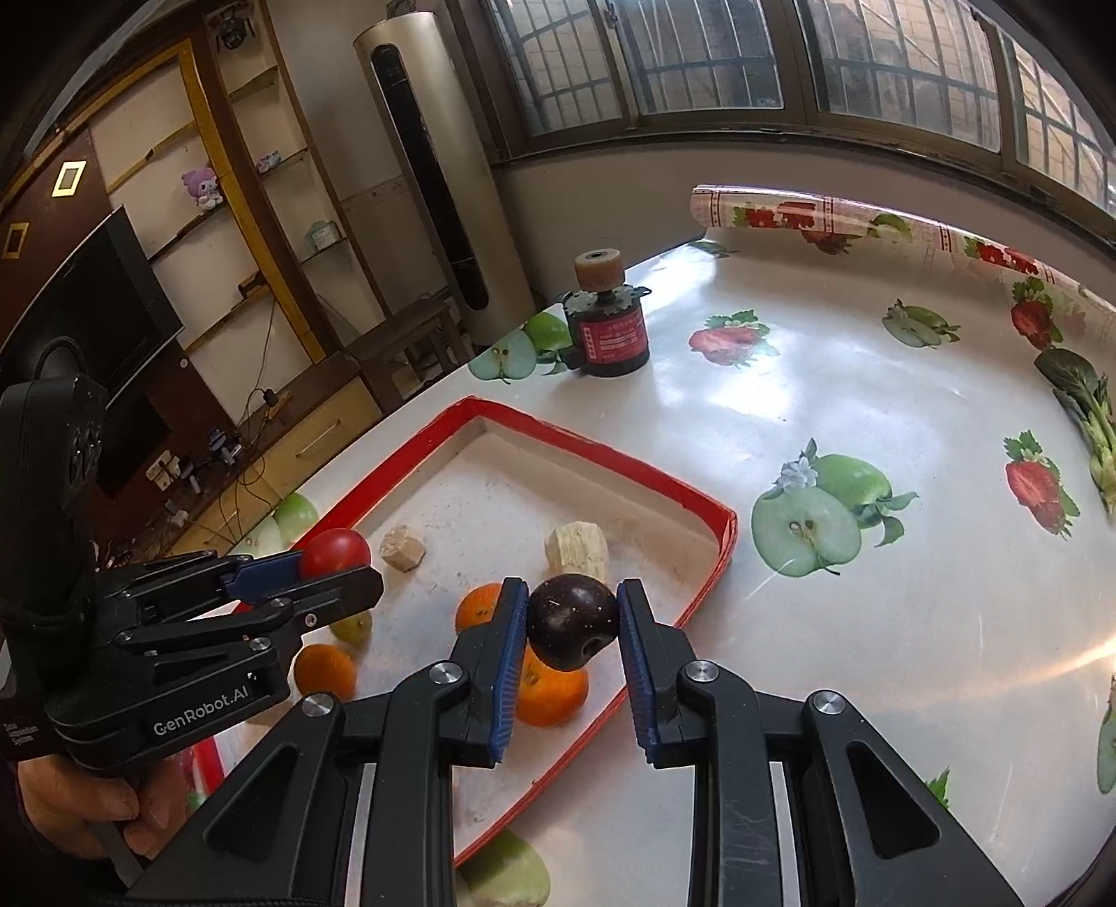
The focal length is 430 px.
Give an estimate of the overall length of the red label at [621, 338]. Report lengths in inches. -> It comes to about 1.9 inches.
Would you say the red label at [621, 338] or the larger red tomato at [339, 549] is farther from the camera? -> Looks like the red label.
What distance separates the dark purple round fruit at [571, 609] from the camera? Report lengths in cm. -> It's about 11.1 centimeters away.
